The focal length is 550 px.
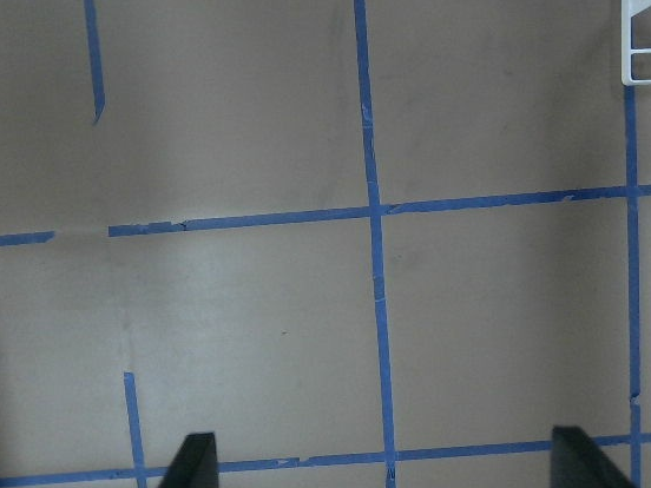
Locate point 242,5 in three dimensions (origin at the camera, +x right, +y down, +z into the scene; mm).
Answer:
(-74, -214, 494)

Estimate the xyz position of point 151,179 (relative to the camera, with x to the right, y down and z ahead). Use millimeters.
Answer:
(-161, -60, 514)

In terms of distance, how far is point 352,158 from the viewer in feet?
1.654

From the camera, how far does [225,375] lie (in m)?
0.530

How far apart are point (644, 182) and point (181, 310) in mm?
447

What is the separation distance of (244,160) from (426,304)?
0.710 feet

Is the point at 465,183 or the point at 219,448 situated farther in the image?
the point at 219,448

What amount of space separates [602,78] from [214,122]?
354 mm

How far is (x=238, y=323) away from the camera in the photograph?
524 mm

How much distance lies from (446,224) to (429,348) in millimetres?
119

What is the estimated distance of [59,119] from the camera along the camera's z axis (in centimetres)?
51.1

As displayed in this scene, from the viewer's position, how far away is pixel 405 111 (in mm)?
498

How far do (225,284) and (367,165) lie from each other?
174mm

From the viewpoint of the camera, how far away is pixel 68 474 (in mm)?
547

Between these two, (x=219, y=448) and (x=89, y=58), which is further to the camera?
(x=219, y=448)

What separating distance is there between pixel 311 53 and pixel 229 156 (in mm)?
119

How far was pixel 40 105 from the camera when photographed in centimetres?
51.0

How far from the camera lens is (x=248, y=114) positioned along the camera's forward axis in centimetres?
50.4

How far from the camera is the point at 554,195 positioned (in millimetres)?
500

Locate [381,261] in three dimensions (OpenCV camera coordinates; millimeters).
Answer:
(52, 16, 513)
